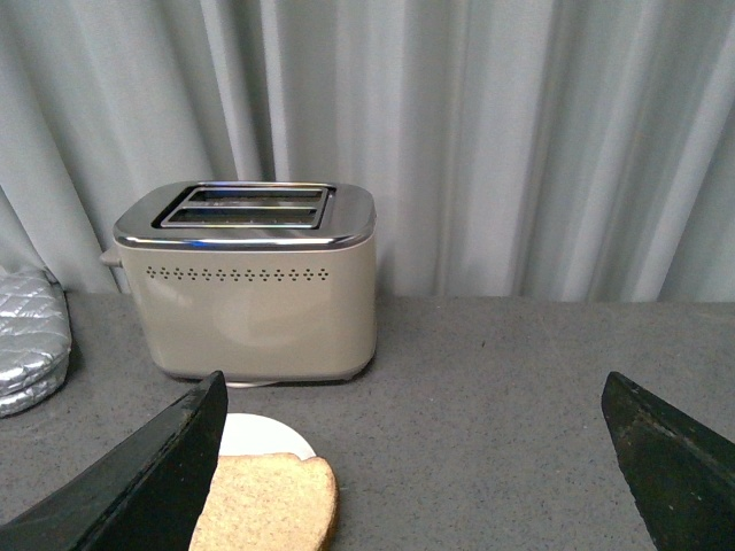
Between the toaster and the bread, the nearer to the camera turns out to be the bread.
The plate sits 434 mm from the camera.
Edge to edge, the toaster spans 238 mm.
